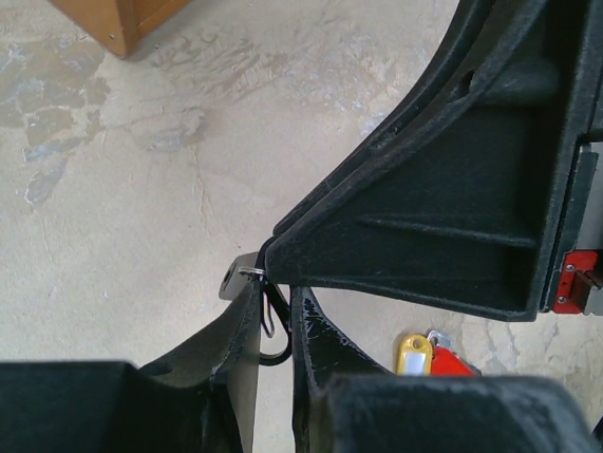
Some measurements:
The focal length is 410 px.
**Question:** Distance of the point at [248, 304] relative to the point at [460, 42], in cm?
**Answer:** 9.0 cm.

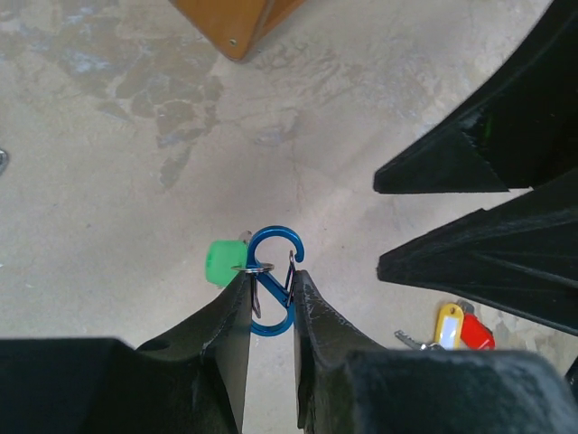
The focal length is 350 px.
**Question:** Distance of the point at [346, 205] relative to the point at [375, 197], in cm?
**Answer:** 2.9 cm.

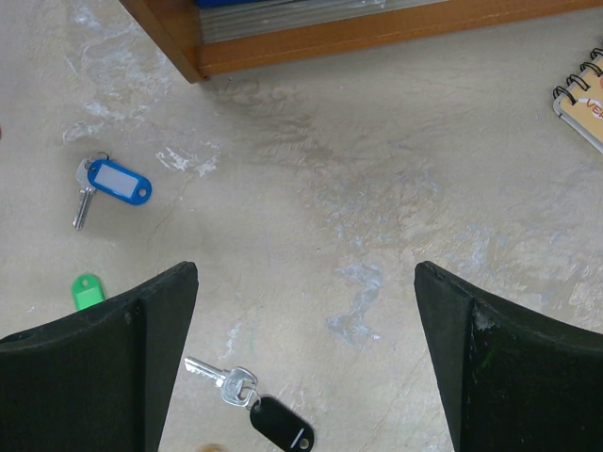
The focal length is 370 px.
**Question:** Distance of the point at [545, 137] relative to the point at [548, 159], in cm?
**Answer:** 1.5 cm.

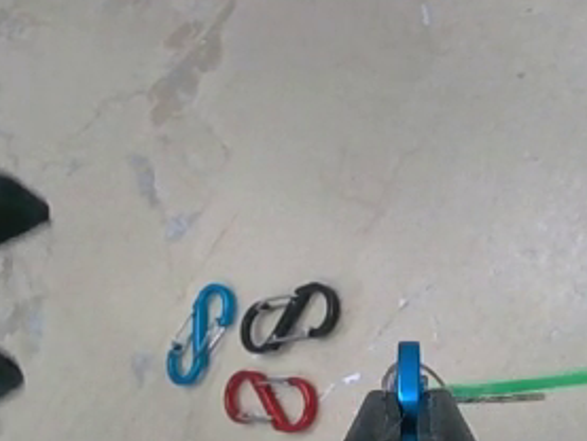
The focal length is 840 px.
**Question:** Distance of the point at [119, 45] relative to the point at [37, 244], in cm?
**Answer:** 12.4 cm.

